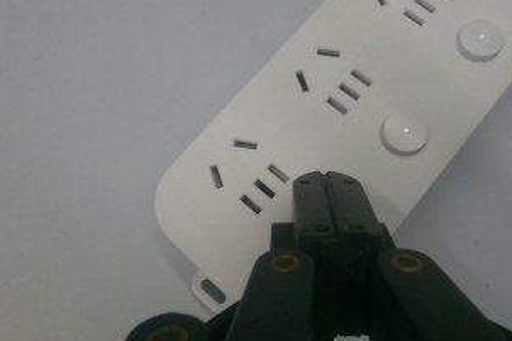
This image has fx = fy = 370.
What's the distance to the round button at (480, 38) from the camera position?
A: 6 centimetres
B: 12 centimetres
Answer:
B
What's the camera depth reading for the power strip at (370, 97)?
A: 11 centimetres
B: 6 centimetres
C: 3 centimetres
Answer:
A
